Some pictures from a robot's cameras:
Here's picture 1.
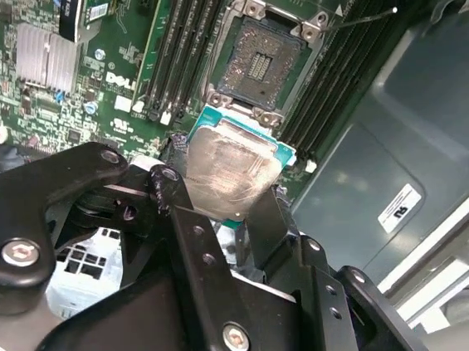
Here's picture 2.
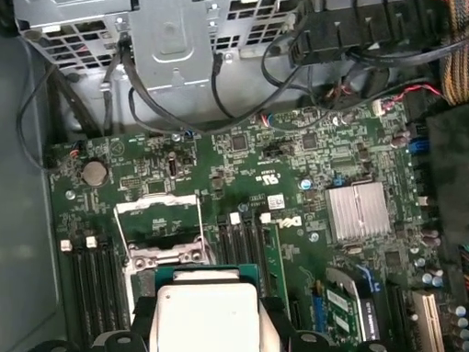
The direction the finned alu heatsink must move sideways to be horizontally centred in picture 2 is left.
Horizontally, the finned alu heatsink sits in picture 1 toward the left.
